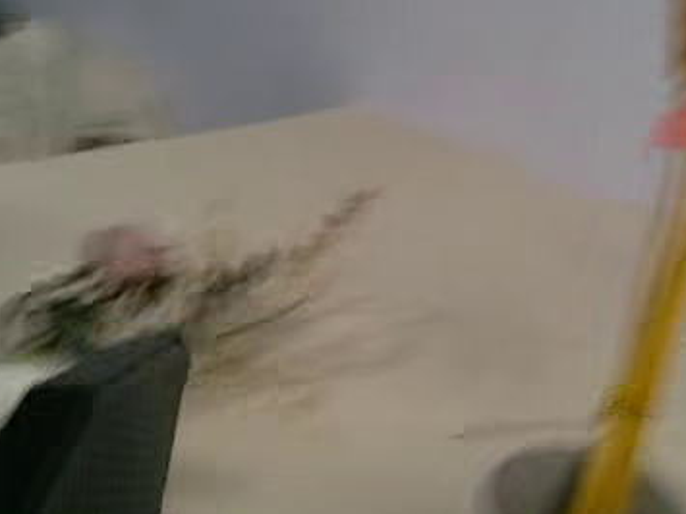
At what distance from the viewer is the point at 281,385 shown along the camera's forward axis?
0.435m

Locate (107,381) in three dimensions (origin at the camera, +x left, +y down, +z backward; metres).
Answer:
(0.024, 0.013, -0.078)

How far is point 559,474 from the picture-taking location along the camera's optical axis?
190mm

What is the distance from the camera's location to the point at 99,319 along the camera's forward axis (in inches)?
15.64

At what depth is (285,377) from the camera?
443 millimetres

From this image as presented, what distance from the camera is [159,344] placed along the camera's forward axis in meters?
0.095

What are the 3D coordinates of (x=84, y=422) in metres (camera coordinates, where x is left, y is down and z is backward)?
(0.024, 0.015, -0.071)

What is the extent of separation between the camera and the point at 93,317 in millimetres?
397

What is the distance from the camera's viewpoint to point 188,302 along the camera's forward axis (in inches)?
15.61

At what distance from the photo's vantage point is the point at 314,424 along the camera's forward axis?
40.5cm

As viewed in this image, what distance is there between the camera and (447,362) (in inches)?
18.11
